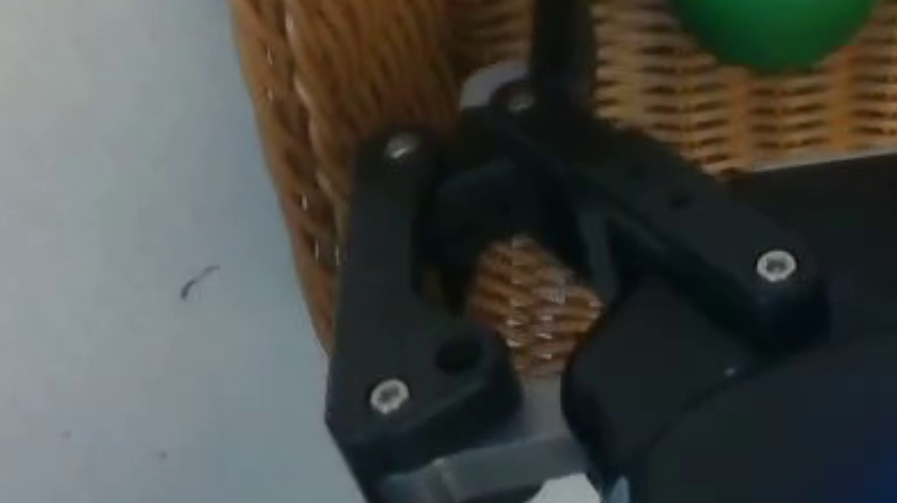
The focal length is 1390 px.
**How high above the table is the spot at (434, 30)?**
0.021 meters

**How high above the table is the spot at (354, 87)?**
0.053 meters

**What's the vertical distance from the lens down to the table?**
0.274 meters

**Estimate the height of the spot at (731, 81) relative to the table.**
0.015 meters

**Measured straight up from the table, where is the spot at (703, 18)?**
0.040 meters

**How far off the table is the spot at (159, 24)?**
0.000 meters

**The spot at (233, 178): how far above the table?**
0.000 meters

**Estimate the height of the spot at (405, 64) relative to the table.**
0.032 meters

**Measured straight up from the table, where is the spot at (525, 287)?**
0.034 meters

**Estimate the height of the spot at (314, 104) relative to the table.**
0.065 meters

